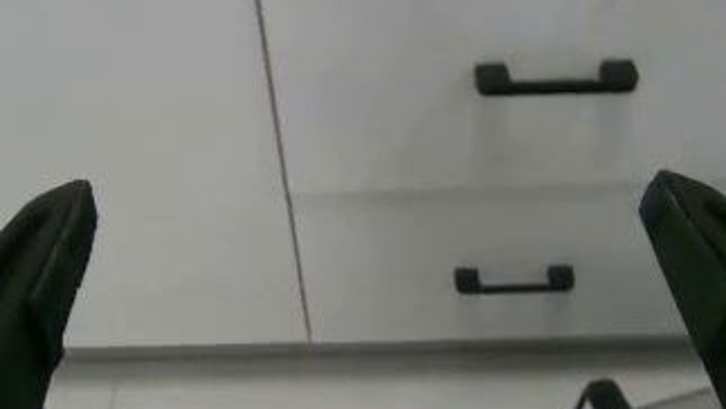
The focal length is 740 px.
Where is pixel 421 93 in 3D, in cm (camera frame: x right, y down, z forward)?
(3.8, -7.4, 50.4)

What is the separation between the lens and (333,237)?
60.3 cm

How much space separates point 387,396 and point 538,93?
41.5 centimetres

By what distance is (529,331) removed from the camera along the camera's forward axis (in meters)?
0.71

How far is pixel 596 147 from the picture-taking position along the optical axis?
0.55 m

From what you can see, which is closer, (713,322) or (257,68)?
(713,322)

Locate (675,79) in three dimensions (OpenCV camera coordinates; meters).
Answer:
(0.206, -0.082, 0.506)

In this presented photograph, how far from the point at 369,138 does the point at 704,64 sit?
0.735ft

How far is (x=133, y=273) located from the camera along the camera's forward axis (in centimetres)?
62.6

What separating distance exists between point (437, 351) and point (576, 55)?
41.9 cm

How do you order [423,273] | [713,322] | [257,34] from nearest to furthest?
[713,322] → [257,34] → [423,273]

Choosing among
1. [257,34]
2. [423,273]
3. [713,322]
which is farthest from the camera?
[423,273]

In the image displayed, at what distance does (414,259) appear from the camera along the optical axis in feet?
2.06

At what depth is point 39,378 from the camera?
0.10 metres

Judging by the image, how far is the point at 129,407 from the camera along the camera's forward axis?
773 mm

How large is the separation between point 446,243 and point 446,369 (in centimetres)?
24.0

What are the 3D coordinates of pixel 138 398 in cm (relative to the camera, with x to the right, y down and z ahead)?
(-24.4, 21.1, 77.9)

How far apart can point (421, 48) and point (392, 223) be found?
16.3cm

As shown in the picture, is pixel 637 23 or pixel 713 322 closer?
pixel 713 322

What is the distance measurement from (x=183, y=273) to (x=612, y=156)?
0.36m

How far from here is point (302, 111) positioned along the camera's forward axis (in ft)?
1.68

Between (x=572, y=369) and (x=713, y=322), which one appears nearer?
(x=713, y=322)

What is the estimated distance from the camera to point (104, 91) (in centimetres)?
49.4
